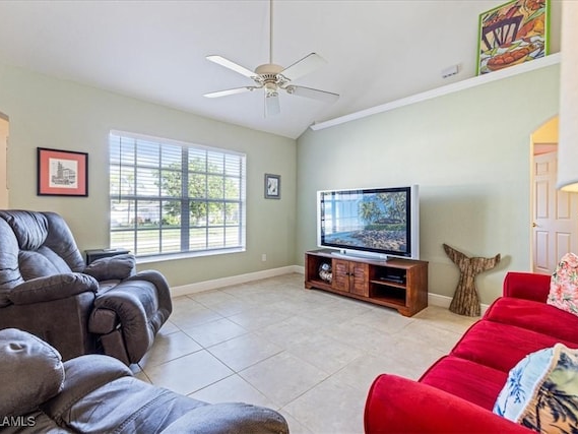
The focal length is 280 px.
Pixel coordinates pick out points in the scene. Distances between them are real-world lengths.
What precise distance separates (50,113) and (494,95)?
480 cm

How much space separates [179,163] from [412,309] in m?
3.58

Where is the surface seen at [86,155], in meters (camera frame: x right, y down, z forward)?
(-2.31, -0.71, 3.16)

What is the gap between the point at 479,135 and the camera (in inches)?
122

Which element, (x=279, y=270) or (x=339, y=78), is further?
(x=279, y=270)

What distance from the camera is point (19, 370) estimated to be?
2.87ft

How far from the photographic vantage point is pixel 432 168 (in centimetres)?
349

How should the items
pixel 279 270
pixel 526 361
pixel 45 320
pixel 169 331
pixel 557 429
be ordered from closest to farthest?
pixel 557 429
pixel 526 361
pixel 45 320
pixel 169 331
pixel 279 270

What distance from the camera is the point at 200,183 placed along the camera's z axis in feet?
13.7

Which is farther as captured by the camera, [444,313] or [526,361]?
[444,313]

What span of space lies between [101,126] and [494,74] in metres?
4.45

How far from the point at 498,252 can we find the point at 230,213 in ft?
11.9

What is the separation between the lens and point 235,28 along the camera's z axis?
290 centimetres

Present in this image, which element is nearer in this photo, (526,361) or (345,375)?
(526,361)

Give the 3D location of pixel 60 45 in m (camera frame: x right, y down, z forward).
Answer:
(-2.21, -1.66, 2.67)

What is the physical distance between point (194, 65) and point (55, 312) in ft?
9.14

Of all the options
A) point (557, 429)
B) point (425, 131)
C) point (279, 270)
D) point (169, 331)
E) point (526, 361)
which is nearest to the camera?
point (557, 429)

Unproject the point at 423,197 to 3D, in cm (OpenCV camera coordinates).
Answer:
(174, -25, 356)

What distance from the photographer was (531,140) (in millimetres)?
2792

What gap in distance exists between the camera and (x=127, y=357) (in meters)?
1.95

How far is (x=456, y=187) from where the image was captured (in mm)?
3289

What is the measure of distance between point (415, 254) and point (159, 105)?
12.3 feet

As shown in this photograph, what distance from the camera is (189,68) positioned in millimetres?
3224
